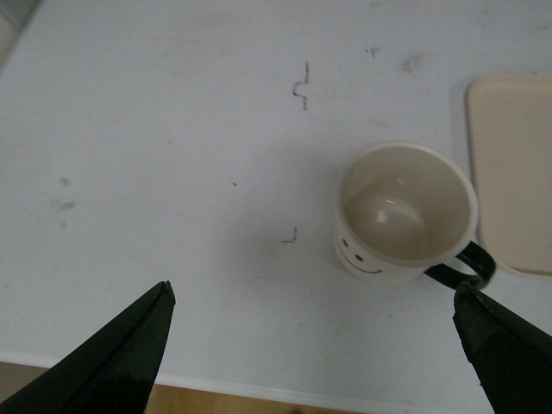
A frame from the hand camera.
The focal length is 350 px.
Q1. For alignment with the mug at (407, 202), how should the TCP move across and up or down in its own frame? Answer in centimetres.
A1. Right by 11.1 centimetres, then down by 7.9 centimetres

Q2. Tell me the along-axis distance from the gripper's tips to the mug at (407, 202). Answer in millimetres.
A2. 198 millimetres

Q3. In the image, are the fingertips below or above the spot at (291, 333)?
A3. Above

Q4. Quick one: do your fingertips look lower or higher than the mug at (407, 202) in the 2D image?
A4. Lower

